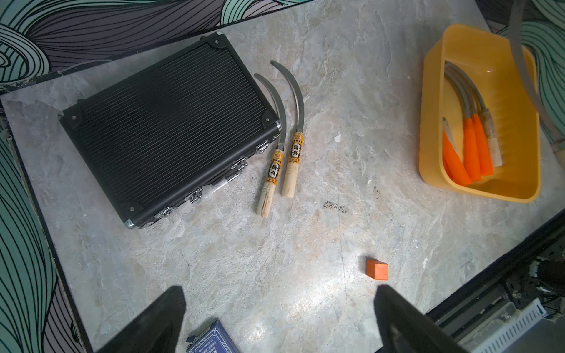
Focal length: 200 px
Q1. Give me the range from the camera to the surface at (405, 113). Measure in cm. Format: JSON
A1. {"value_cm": 47.4}

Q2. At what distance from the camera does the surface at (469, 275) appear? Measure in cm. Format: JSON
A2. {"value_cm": 44.6}

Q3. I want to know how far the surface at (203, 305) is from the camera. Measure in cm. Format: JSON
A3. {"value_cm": 35.7}

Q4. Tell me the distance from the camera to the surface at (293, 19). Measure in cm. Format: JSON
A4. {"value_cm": 46.0}

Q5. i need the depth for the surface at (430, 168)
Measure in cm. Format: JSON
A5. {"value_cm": 42.0}

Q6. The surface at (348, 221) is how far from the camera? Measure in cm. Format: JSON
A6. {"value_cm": 41.9}

